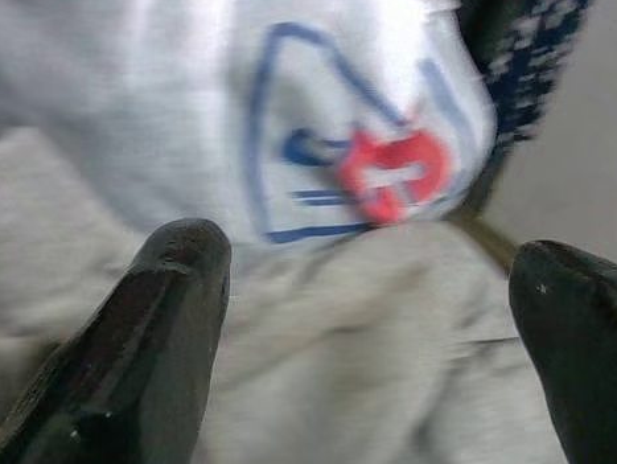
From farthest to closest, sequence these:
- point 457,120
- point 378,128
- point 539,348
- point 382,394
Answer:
1. point 457,120
2. point 378,128
3. point 382,394
4. point 539,348

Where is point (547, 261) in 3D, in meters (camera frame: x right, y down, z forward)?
(0.041, 0.005, 0.091)

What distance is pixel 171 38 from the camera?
196 millimetres

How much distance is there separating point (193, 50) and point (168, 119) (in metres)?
0.027

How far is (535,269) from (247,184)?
14.4 centimetres

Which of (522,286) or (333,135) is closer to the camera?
(522,286)

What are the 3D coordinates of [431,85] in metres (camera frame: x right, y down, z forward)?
(0.065, -0.077, 0.277)

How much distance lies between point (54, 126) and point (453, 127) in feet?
0.643

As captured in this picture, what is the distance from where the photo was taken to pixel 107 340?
0.066m

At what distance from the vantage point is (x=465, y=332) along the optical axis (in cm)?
22.4

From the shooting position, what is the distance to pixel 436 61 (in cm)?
28.2

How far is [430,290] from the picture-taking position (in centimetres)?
22.3

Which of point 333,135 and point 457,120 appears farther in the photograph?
point 457,120

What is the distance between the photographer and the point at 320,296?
196mm

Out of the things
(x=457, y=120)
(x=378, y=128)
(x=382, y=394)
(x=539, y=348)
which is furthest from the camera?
(x=457, y=120)

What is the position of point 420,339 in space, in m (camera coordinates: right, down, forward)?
(0.042, 0.040, 0.200)

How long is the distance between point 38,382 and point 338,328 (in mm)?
133

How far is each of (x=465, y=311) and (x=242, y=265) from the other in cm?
9.8

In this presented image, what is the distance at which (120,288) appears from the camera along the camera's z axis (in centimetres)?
7.6

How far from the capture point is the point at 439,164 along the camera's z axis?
0.931ft

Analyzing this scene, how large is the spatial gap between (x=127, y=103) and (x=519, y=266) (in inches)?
5.86

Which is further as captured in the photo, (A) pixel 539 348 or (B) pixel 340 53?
(B) pixel 340 53

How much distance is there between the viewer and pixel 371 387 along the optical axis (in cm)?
17.5
